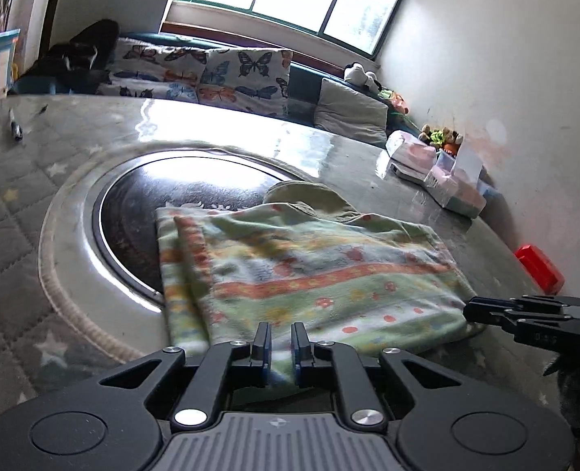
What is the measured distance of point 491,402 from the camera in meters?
0.054

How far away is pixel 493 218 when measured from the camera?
170.0 cm

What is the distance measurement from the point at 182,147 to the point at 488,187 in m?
1.810

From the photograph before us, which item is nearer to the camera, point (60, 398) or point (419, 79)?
point (60, 398)

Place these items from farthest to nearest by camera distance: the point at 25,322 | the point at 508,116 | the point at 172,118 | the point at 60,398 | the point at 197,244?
the point at 508,116
the point at 172,118
the point at 197,244
the point at 25,322
the point at 60,398

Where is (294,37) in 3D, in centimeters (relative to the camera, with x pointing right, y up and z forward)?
(5.4, 182.4, 235.6)

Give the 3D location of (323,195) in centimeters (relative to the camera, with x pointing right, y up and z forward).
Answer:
(3.7, 4.5, 33.9)

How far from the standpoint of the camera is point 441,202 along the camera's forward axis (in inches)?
21.34

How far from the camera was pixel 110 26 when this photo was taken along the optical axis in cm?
121.1

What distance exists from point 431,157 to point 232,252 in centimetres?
63.6

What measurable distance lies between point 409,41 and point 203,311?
3.178 m

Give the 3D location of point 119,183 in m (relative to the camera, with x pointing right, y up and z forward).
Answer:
(-0.165, 0.054, 0.259)

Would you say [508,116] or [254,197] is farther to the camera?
[508,116]

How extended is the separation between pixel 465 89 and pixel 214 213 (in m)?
2.437

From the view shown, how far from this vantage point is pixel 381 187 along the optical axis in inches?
19.18

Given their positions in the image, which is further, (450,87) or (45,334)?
(450,87)

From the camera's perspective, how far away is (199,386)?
2.83 inches

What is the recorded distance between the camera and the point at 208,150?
0.370 m

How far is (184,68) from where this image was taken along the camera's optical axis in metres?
1.527

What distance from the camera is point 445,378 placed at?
0.240 feet

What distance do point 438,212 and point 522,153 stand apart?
1.661 metres

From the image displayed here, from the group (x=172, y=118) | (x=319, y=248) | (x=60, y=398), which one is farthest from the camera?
(x=172, y=118)

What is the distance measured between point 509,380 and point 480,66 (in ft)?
7.934
